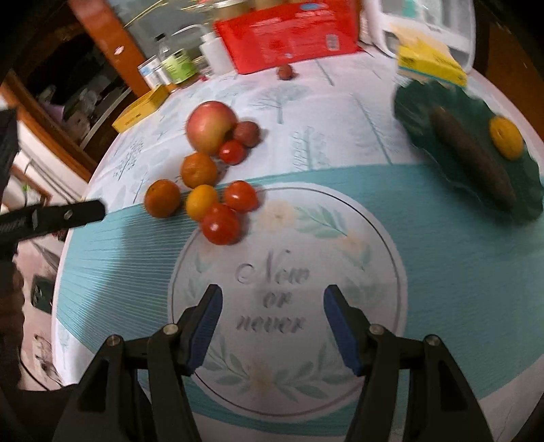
the red tomato at pixel column 240, row 195 grip opening = 2.8 cm.
range to the red apple = 19.2 cm.
